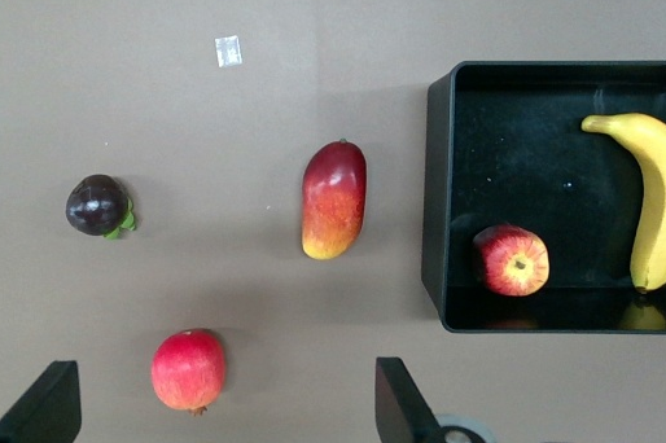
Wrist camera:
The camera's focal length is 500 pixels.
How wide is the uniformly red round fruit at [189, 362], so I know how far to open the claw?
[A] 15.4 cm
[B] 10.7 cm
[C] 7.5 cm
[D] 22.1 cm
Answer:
[C] 7.5 cm
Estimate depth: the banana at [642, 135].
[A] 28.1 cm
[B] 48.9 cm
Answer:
[B] 48.9 cm
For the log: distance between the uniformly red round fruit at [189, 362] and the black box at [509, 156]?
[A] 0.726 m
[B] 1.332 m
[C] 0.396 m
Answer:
[C] 0.396 m
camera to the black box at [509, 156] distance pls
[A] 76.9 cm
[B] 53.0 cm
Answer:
[B] 53.0 cm
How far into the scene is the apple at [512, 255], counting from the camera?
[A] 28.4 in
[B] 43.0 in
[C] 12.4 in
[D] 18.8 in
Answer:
[D] 18.8 in
